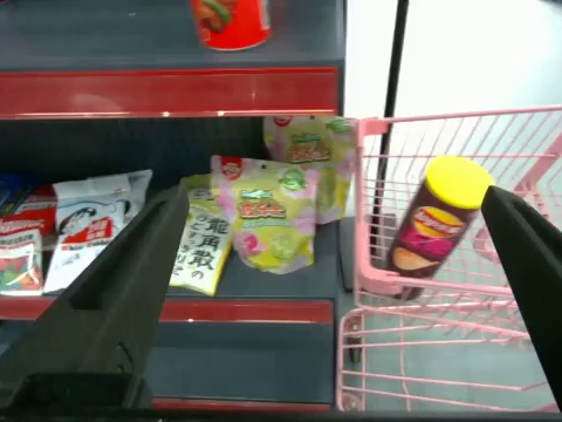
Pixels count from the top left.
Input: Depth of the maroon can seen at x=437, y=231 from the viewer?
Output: Around 40.8 centimeters
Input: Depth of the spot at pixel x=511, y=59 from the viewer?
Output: Around 218.5 centimeters
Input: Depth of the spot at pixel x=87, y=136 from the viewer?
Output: Around 79.8 centimeters
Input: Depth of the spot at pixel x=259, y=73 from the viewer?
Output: Around 33.3 centimeters
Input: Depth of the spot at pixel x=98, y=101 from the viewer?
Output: Around 35.7 centimeters
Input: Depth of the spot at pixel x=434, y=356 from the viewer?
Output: Around 107.1 centimeters
